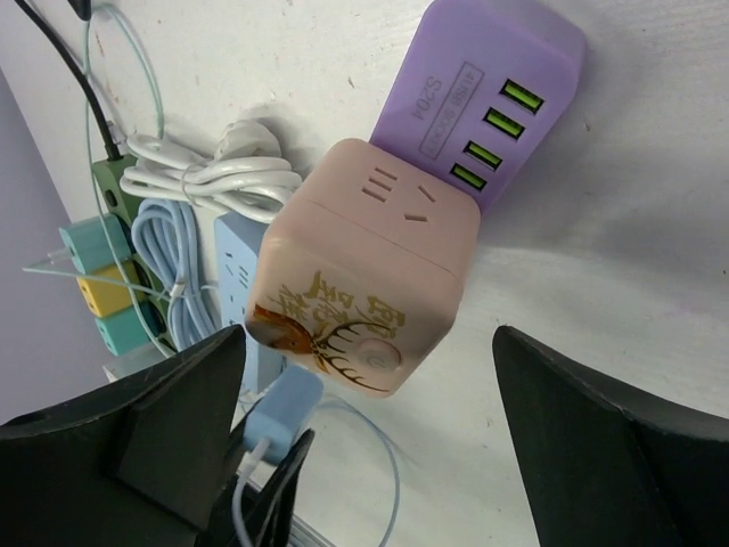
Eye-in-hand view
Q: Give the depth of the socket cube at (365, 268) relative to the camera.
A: The camera is 4.6in from the socket cube at (365, 268).
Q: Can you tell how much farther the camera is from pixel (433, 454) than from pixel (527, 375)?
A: 6.8in, approximately.
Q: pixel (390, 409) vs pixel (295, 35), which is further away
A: That's pixel (390, 409).
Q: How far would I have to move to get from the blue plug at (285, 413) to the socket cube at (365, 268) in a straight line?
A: 6.3in or so.
